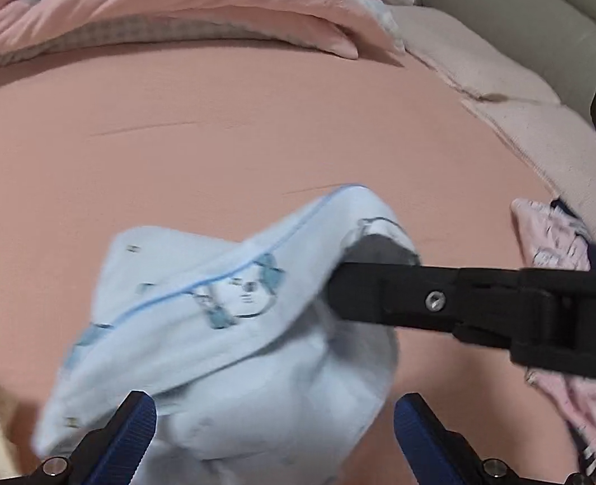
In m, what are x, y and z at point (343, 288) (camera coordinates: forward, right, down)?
(0.140, 0.019, 0.018)

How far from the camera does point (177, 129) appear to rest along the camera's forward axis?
1.240ft

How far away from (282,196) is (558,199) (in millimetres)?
502

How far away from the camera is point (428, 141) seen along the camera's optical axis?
475mm

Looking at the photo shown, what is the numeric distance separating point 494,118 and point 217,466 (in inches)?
29.55

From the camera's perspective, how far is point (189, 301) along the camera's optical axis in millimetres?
137

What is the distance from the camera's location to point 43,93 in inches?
15.99

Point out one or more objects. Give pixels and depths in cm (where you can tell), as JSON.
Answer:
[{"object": "pale blue printed garment", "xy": [233, 344], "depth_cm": 13.5}, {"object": "pink bed", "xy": [166, 142], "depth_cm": 36.0}, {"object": "folded pink quilt", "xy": [166, 2]}]

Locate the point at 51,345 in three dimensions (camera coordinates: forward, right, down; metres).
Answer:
(0.202, -0.184, 0.069)

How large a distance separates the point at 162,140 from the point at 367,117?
28.2 cm

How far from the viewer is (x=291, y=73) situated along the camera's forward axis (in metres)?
0.522

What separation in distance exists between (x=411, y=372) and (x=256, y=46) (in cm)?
59.8

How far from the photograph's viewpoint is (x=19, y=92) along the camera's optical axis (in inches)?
15.93

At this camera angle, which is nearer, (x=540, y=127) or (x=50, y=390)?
(x=50, y=390)

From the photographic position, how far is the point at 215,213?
308 mm

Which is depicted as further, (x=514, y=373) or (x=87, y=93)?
(x=87, y=93)

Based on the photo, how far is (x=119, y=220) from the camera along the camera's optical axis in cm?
28.3

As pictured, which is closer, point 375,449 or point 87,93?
point 375,449
